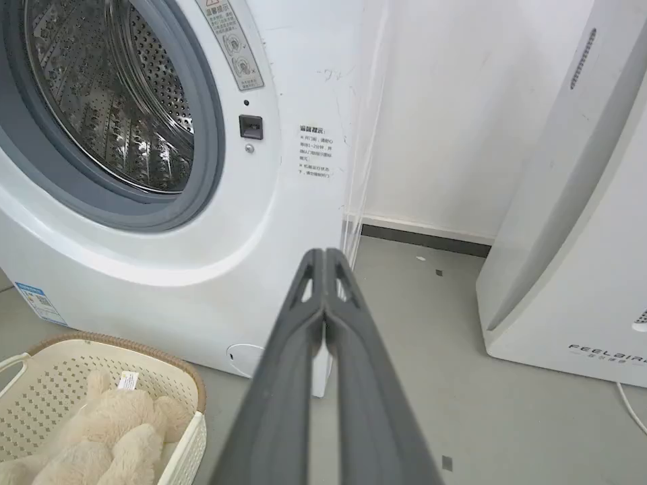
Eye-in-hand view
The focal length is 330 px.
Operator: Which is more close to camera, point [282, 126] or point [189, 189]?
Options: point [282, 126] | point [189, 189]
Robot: point [282, 126]
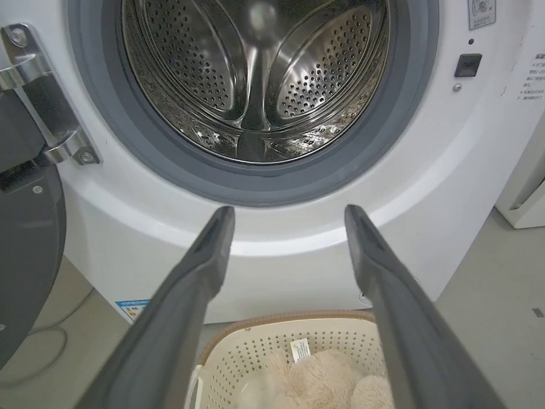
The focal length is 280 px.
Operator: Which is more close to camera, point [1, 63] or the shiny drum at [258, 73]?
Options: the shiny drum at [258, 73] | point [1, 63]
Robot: point [1, 63]
